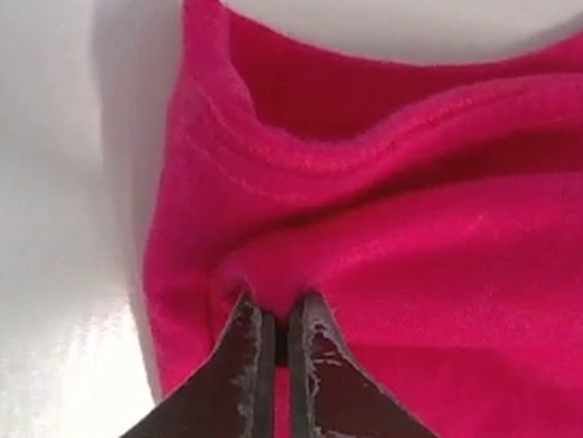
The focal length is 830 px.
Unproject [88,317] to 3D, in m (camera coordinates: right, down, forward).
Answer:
(-0.038, 0.018, 0.156)

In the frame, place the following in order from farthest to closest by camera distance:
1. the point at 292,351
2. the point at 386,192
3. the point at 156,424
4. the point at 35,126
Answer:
1. the point at 386,192
2. the point at 35,126
3. the point at 292,351
4. the point at 156,424

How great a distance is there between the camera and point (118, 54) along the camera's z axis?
0.15m

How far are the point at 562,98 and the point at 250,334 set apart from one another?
100 millimetres

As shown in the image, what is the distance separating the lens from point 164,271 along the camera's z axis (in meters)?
0.15

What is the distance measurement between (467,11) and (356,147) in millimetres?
47

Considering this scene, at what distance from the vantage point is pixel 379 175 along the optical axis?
0.533 feet

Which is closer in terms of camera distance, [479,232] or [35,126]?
[35,126]

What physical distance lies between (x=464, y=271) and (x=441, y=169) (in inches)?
0.86

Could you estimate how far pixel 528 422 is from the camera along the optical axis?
0.20 metres

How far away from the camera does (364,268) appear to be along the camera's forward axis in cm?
16.3

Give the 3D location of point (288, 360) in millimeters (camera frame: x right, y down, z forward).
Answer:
(0, 19, 114)

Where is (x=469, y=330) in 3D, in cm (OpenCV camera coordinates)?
(3.8, 2.3, 17.5)

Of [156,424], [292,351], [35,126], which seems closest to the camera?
[156,424]

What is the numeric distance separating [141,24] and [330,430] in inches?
3.54

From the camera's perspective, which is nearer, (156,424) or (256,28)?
(156,424)

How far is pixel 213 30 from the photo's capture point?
15.0 centimetres

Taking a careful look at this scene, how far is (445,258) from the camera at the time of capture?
171mm

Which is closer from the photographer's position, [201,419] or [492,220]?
[201,419]

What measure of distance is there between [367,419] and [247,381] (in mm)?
18

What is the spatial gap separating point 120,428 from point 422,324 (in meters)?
0.07

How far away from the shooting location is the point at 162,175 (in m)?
0.16

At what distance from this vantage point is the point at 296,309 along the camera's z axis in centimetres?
13.4
